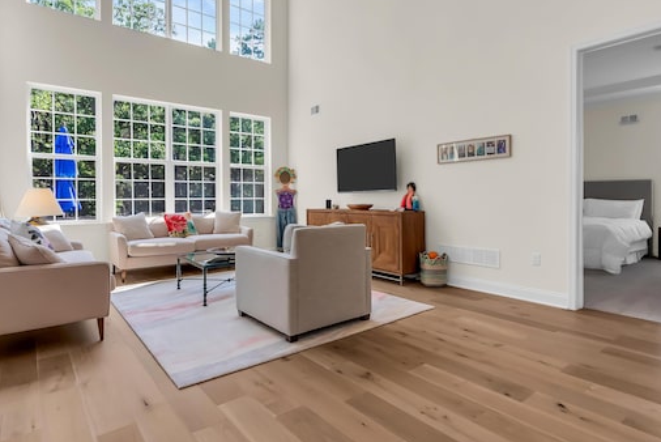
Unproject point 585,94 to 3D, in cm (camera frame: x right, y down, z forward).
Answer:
(451, -223, 675)

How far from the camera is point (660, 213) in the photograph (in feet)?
21.6

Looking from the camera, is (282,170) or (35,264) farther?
(282,170)

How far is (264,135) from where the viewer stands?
7078mm

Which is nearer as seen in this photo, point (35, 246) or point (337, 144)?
point (35, 246)

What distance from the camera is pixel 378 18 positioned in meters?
5.21

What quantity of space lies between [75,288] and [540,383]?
297cm

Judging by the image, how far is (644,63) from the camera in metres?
5.12

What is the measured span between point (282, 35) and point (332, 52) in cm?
158

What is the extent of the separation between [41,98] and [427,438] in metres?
5.94

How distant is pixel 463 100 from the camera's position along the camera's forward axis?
14.0ft

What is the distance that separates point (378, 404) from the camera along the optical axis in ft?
6.39

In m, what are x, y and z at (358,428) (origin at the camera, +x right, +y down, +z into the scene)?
(0.12, 0.90, 1.76)

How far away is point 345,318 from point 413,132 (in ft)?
8.91

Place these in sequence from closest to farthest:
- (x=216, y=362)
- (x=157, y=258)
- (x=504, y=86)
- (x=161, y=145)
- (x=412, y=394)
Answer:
(x=412, y=394), (x=216, y=362), (x=504, y=86), (x=157, y=258), (x=161, y=145)

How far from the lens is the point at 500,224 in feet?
13.2

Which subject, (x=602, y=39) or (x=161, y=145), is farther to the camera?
(x=161, y=145)

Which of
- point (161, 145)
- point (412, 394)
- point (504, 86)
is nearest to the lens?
point (412, 394)

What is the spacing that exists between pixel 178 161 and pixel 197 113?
88 cm

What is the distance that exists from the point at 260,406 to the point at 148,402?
1.88 ft

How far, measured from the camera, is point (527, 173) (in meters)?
3.78

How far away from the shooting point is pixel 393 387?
6.94ft

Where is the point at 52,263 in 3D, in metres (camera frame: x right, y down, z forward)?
(-1.90, 0.29, 2.69)
